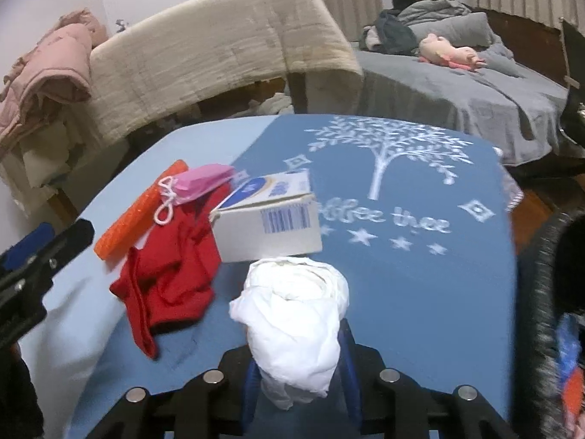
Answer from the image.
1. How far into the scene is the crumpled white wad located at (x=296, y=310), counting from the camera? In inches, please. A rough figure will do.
4 in
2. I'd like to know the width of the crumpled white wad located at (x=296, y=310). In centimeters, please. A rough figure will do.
4 cm
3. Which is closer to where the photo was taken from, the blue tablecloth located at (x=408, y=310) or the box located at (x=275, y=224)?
The box
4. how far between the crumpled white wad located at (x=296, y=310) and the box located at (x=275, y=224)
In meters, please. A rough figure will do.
0.04 m
